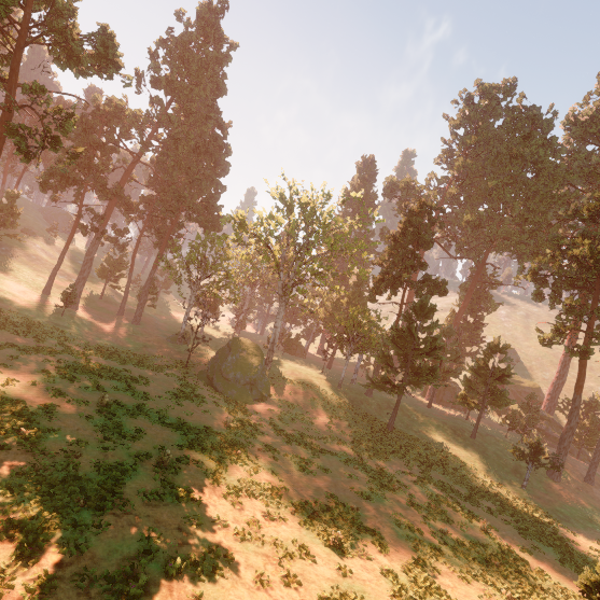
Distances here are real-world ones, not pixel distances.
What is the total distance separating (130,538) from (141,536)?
1.22ft

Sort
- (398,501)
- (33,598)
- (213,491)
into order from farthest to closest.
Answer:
1. (398,501)
2. (213,491)
3. (33,598)

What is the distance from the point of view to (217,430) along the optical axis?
23080mm

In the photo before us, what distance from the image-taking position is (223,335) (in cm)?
5525

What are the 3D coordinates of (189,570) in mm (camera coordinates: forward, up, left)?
(11521, -9084, 3748)

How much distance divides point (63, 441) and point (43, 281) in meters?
37.8

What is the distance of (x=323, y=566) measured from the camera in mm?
14356

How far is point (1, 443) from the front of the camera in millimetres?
14094

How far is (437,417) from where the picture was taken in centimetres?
4191

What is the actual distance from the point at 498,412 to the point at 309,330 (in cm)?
3209

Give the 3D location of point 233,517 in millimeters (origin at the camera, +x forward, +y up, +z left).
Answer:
(15177, -9610, 2977)

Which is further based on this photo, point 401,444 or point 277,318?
point 277,318

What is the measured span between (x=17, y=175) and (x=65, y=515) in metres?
70.3

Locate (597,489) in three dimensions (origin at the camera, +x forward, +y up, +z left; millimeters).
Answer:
(37070, -20048, -31351)

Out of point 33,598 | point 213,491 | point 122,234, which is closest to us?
point 33,598

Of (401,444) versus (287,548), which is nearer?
(287,548)

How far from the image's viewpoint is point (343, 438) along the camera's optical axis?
3100 centimetres

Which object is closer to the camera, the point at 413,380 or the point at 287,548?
the point at 287,548

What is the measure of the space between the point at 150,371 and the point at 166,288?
3936 cm

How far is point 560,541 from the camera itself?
24167 mm

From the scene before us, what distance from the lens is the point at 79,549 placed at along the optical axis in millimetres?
10692

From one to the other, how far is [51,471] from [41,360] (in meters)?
13.4

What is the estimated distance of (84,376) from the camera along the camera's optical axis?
77.7 feet
